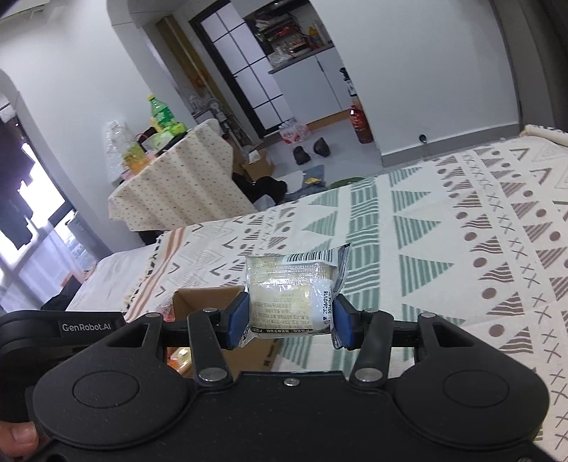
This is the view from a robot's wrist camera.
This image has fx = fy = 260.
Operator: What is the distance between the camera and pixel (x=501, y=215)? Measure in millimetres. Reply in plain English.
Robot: Looking through the camera, pixel (x=501, y=215) is about 286 millimetres away.
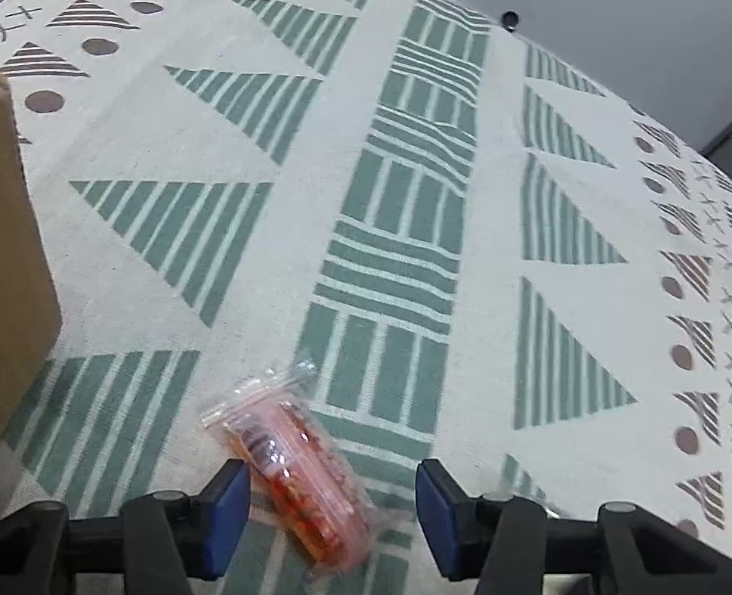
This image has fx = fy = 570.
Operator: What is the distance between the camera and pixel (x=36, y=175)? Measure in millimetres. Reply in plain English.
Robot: Looking through the camera, pixel (x=36, y=175) is about 181 millimetres away.
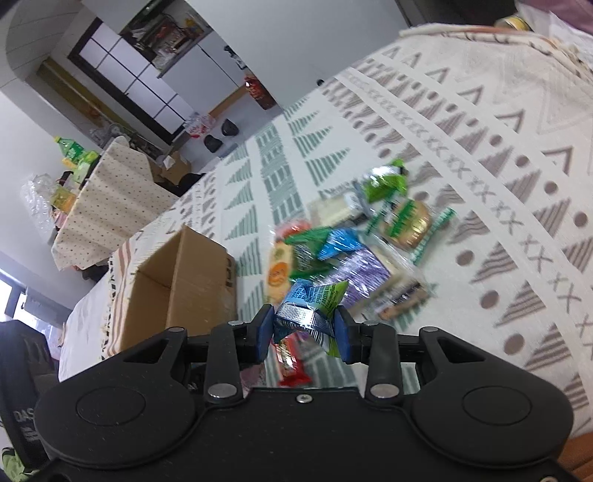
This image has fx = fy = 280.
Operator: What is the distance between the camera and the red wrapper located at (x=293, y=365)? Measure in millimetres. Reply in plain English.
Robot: Looking through the camera, the red wrapper located at (x=293, y=365) is about 252 millimetres away.
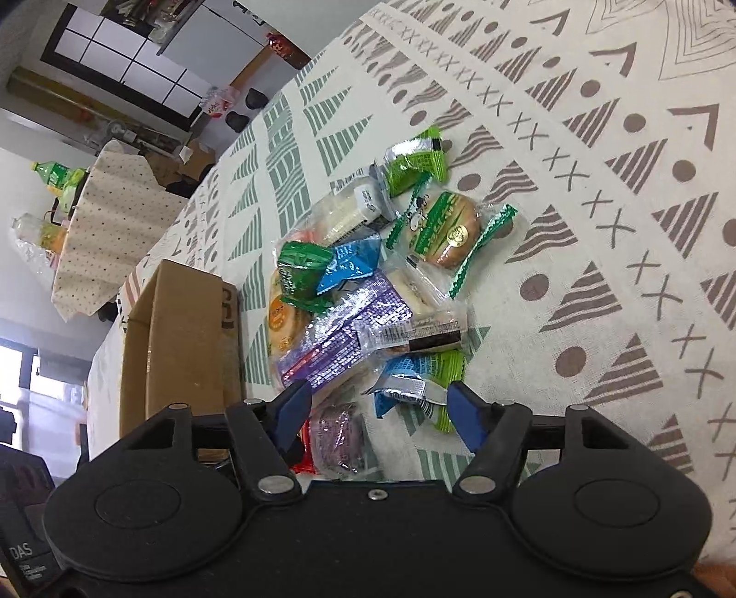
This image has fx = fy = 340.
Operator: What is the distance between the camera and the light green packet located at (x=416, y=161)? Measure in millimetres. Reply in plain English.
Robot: Looking through the camera, the light green packet located at (x=416, y=161) is about 232 millimetres away.
